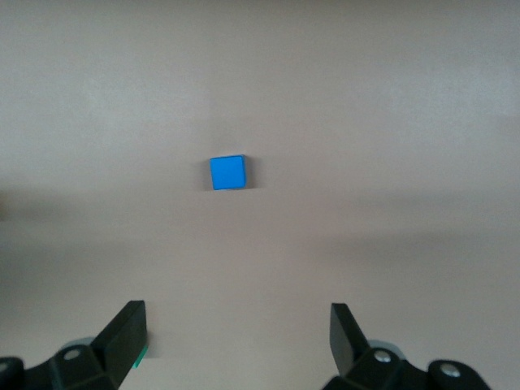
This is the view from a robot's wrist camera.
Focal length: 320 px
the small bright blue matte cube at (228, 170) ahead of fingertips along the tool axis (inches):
12.9
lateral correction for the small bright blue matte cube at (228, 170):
left
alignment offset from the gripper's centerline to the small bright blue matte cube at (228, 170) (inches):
left by 1.5; up by 2.4
